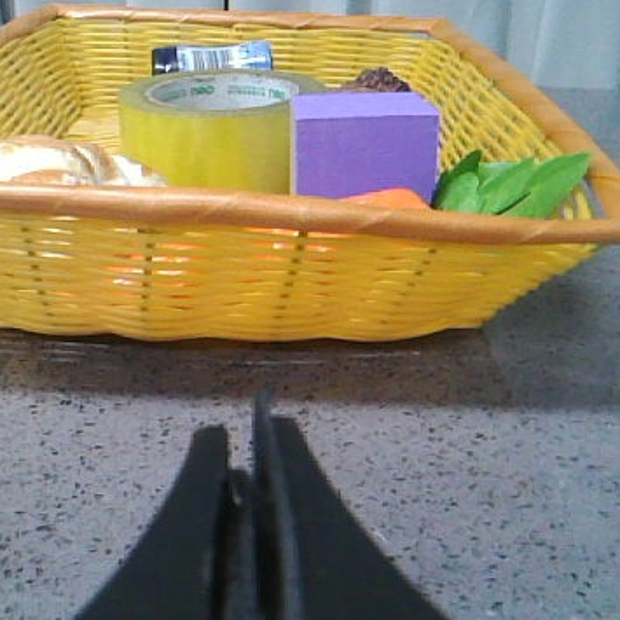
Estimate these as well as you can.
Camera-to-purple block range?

About 35.5 cm from the camera.

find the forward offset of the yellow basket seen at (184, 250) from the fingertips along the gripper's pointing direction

Looks like 14.6 cm.

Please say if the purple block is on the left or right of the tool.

It's right for the purple block.

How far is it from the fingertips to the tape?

Looks like 30.3 cm.

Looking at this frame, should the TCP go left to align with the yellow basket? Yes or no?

Yes

